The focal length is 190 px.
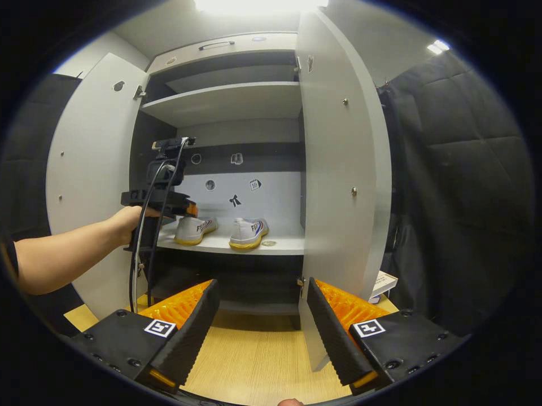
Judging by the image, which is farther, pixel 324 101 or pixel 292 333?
pixel 292 333

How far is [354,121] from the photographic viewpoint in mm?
134

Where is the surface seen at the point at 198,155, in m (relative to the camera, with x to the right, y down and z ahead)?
(-0.279, -0.211, 0.636)

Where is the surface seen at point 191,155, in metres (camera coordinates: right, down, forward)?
(-0.309, -0.214, 0.635)

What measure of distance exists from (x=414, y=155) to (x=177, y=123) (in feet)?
3.638

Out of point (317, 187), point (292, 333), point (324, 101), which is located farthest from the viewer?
point (292, 333)

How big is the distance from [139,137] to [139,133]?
0.015m

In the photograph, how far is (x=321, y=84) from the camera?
200mm

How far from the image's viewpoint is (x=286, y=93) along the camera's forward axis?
1.348 feet

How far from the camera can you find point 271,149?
630mm

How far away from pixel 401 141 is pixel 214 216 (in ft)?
3.486

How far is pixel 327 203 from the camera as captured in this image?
229 mm

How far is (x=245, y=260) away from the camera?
64.4cm

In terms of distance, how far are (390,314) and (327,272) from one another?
5.85 inches

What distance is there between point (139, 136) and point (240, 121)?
37.4cm

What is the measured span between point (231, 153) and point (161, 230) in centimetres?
39.6

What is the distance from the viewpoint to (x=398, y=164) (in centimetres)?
82.9

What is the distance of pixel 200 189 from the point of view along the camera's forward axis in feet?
2.129

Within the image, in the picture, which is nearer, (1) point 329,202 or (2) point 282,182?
(1) point 329,202

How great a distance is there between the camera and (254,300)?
1.369 ft

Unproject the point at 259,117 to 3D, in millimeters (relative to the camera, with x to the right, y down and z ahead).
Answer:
(-38, -359, 597)

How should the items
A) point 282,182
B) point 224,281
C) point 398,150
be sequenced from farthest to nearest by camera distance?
1. point 398,150
2. point 282,182
3. point 224,281

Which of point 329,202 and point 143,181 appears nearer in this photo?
point 329,202
